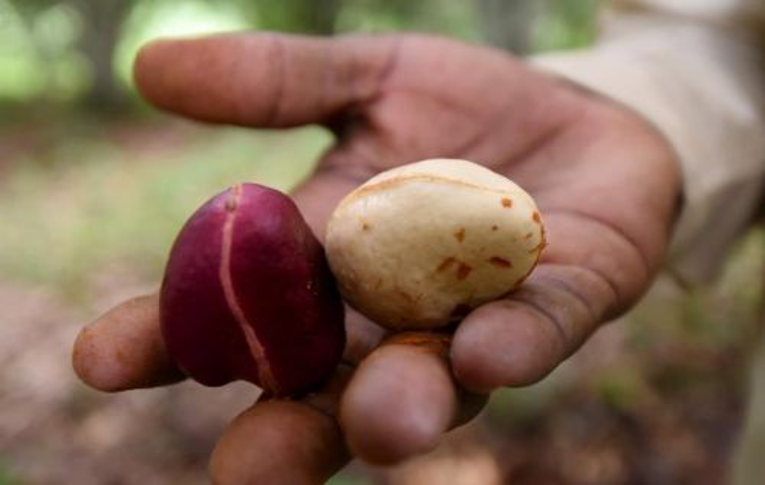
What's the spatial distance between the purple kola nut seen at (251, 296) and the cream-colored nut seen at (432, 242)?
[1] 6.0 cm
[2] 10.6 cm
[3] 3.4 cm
3

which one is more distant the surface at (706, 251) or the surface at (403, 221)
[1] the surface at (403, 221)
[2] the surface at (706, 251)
2

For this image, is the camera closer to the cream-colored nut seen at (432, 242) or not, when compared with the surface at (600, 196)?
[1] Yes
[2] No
1

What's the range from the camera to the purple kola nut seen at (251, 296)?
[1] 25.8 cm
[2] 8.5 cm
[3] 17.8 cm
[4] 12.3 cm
1

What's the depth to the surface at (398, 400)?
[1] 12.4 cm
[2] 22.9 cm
2

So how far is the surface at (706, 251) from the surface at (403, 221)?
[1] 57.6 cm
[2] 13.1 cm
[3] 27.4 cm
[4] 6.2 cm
2

